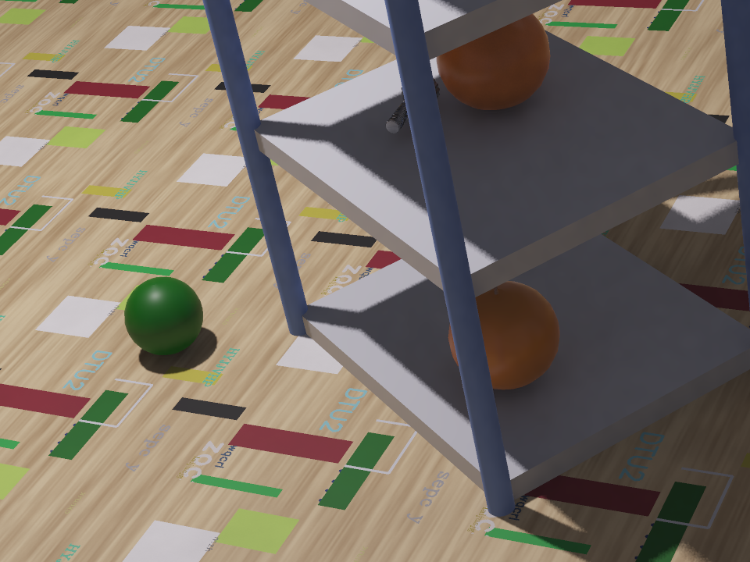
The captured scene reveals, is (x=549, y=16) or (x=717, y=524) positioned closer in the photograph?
(x=717, y=524)

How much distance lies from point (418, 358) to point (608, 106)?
21.7cm

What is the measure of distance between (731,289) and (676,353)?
0.099 m

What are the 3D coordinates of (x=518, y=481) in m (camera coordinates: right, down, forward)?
(0.088, 0.123, 1.151)

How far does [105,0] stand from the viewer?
1.910 metres

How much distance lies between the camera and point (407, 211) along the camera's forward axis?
113.2 centimetres

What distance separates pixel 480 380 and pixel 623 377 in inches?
6.20

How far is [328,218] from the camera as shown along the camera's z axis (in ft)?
4.834

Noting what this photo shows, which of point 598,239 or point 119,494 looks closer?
point 119,494

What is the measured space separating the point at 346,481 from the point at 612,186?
26.1 centimetres

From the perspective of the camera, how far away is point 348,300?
134.4 centimetres

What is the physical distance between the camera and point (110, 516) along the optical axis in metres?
1.217

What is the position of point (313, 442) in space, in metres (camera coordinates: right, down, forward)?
(-0.041, 0.107, 1.242)

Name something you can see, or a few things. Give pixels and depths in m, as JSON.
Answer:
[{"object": "ball", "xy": [163, 315], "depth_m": 1.321}]

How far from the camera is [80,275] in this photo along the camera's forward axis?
1473 mm

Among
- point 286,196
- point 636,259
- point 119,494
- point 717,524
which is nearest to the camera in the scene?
point 717,524

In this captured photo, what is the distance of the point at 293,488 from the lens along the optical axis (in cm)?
120.6

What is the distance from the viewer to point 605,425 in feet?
3.851
